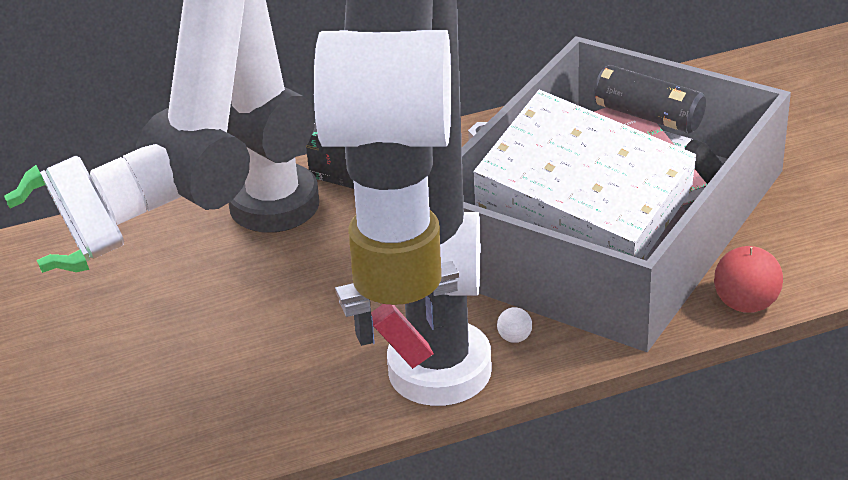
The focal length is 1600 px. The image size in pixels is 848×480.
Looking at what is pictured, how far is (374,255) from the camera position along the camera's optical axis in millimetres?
1256

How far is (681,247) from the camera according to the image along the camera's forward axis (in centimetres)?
178.9

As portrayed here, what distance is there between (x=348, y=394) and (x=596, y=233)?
333 mm

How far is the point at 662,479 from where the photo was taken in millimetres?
2752

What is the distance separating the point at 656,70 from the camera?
2.063 meters

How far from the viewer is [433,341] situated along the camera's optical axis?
1.712 m

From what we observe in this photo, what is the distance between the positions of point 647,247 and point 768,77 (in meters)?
0.521

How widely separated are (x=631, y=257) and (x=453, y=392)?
0.243 m

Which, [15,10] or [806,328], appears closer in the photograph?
[806,328]

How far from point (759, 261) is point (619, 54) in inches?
15.97

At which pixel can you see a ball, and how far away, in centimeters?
(514, 325), 179.1 centimeters

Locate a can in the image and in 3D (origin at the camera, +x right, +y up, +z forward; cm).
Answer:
(650, 98), at (28.1, 17.6, 198.2)

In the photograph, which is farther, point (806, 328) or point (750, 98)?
point (750, 98)

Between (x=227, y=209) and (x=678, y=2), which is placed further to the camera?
(x=678, y=2)

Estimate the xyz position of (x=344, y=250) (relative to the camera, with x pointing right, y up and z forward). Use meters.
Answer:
(-0.098, -0.013, 1.969)

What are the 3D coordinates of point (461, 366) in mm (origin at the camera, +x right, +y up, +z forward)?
(41, -138, 1738)

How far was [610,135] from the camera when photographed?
1.877 meters

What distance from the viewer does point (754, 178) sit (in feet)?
6.422

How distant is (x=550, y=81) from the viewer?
2064 mm
